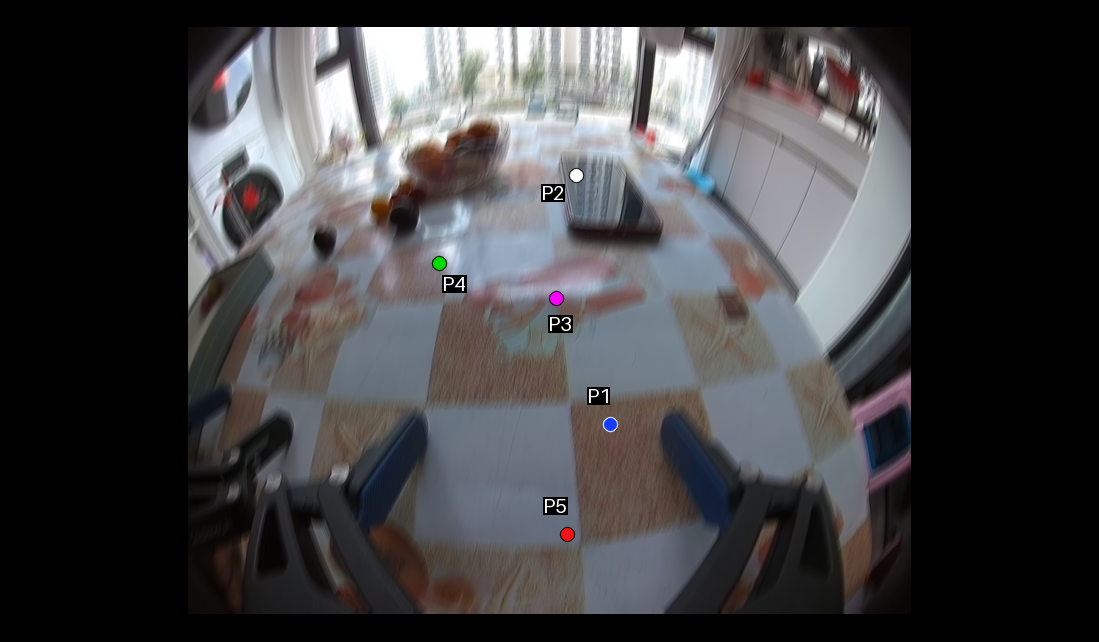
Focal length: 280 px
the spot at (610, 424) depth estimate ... 4.5 inches
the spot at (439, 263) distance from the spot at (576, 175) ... 6.6 inches
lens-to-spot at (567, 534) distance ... 3.4 inches
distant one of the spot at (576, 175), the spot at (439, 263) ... the spot at (576, 175)
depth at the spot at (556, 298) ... 6.2 inches
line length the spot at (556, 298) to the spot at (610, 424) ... 3.0 inches
